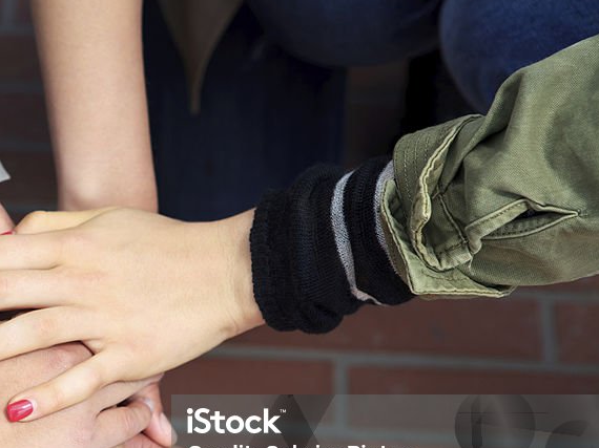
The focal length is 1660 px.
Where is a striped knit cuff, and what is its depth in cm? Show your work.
Position in the image: (323, 248)
Endpoints: (288, 329), (370, 161)
Size in pixels = sqrt((370 - 288)^2 + (329 - 161)^2) = 187 px
Physical size ≈ 9.0 cm
Depth = focal length * physical size / size in pixels = 1660 * 9.0 / 187 = 79.9 cm
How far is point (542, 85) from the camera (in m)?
0.717
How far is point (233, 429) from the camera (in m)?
0.968
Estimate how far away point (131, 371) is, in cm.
82.9
